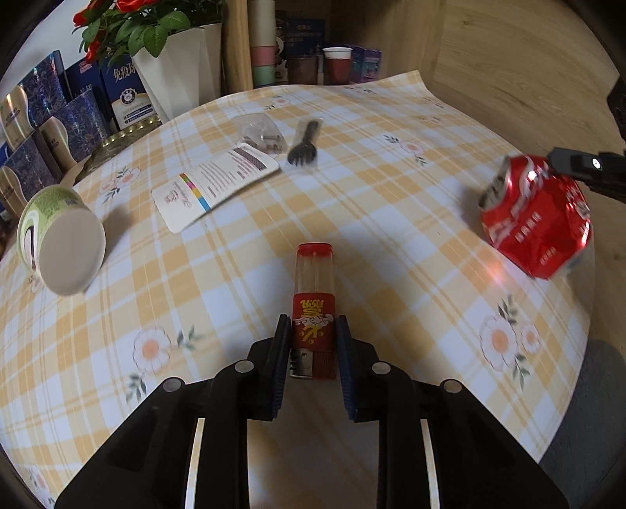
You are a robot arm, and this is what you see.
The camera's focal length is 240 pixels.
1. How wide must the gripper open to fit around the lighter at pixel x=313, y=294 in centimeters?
2.2
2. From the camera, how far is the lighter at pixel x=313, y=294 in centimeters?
13.1
